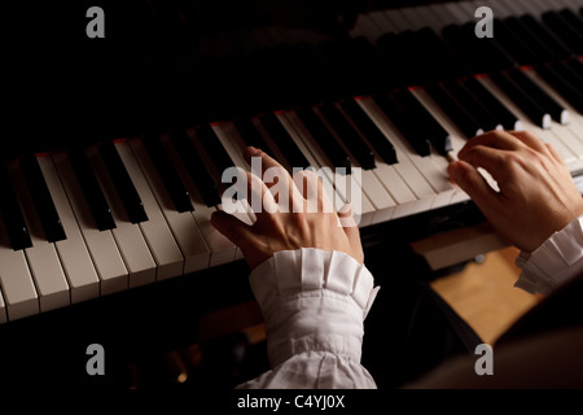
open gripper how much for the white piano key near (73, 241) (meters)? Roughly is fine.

Somewhere near 0.02 m.

